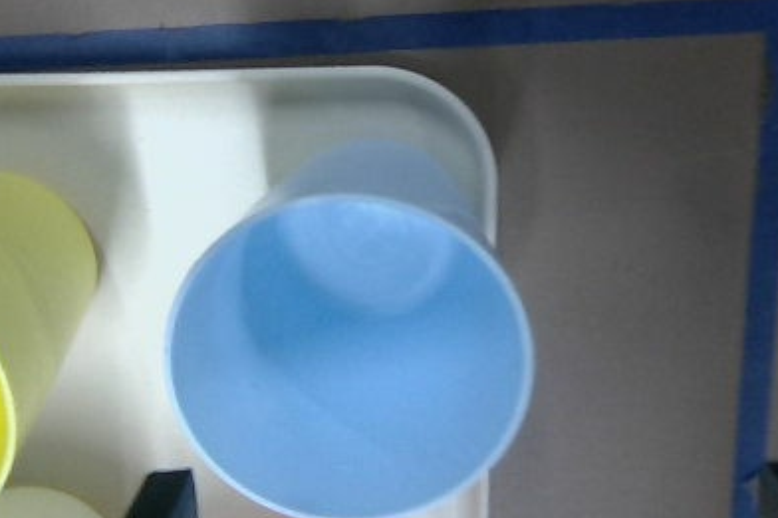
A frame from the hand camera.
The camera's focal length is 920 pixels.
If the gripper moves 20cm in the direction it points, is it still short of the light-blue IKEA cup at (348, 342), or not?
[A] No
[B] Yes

A

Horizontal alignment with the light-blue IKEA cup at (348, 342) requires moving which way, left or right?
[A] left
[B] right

A

